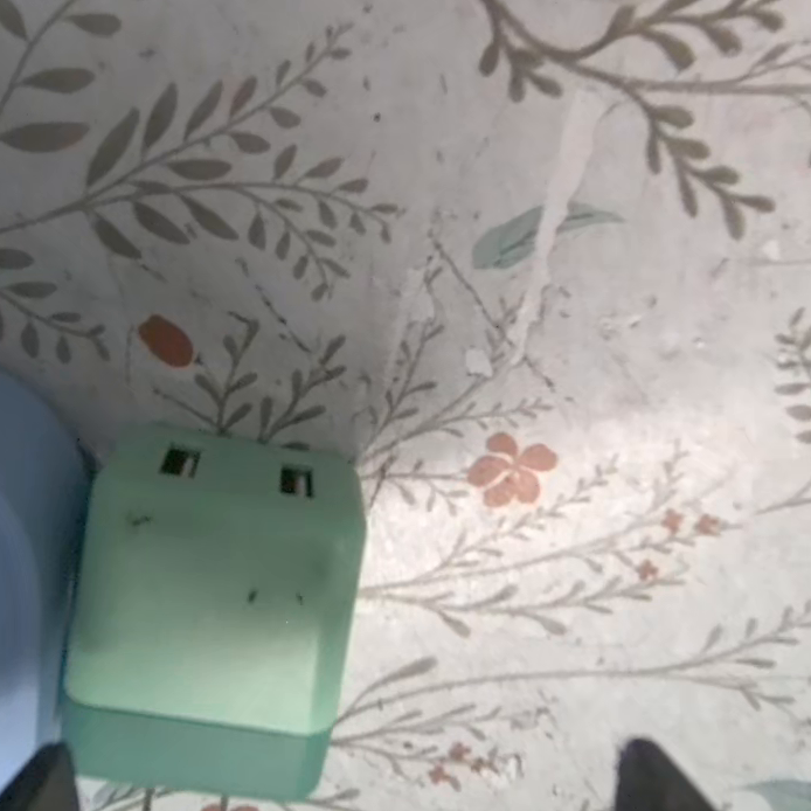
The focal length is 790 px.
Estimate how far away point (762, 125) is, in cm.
12.5
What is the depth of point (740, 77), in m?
0.123
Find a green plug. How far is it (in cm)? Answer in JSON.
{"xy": [217, 611], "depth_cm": 11.3}
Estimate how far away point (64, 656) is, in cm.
11.8
